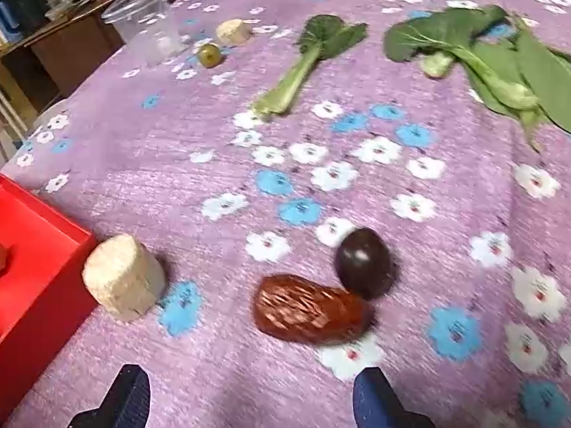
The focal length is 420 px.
Were the pale cylinder at pixel column 125, row 277 and the pale chunk swapped, would the camera then see the pale chunk to the left or right of the pale cylinder at pixel column 125, row 277?

left

If you scanned the image starting at its right edge, which would you reach last, the pale chunk or the dark plum?

the pale chunk

If the small green fruit at pixel column 210, row 55 and the dark plum swapped places, would the small green fruit at pixel column 210, row 55 end up closer to the camera than it is now?

yes

If the photo were rotated 90 degrees clockwise, would the pale cylinder at pixel column 125, row 277 appear above or below the dark plum?

above

Should a rope on the tray at pixel column 31, row 258 be pulled leftwards to centre it in the frame?

no

Supposing the image were spun a quarter turn four times, would the small green fruit at pixel column 210, row 55 lie to the left or right of the red date?

left

